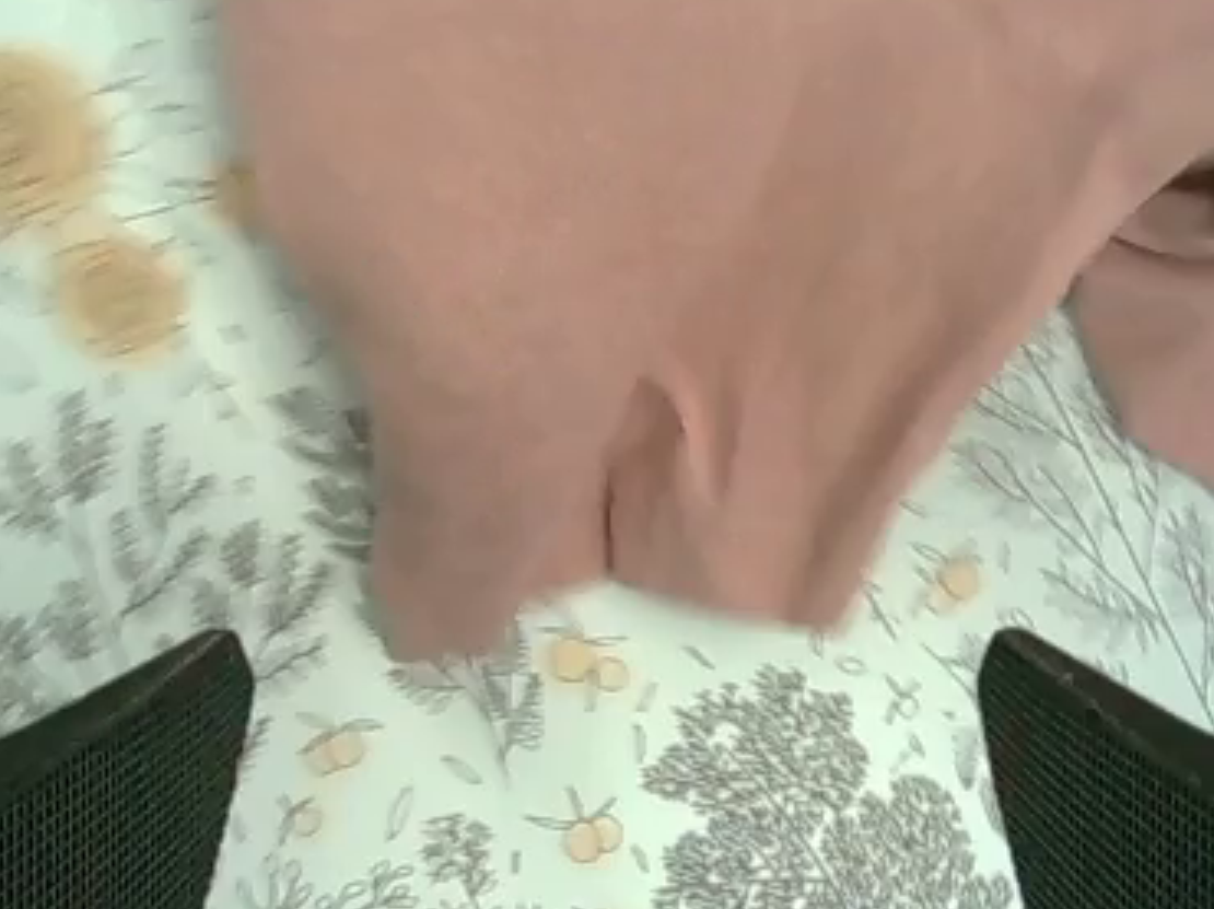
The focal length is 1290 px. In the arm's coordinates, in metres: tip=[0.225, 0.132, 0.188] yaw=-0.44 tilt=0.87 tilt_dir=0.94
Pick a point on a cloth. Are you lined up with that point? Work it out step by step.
Cloth: pixel (713, 57)
Going straight down, the gripper lands at: (488, 563)
Gap right in the image ≈ 0.047 m
Gap up in the image ≈ 0.108 m
Image right, in the arm's axes = (cos(yaw), sin(yaw)) = (cos(-0.44), sin(-0.44)) = (0.905, -0.426)
Image up, in the arm's axes = (-sin(yaw), cos(yaw)) = (0.426, 0.905)
Move = gap right × image right + gap up × image up = 0.047 × (0.905, -0.426) + 0.108 × (0.426, 0.905) = (0.089, 0.078) m
New position = tip + move = (0.225, 0.132) + (0.089, 0.078) = (0.314, 0.210) m
Length of the move = √(0.089² + 0.078²) = 0.118 m
Lined up (within 0.02 m)? 0.118 ≥ 0.02, so no
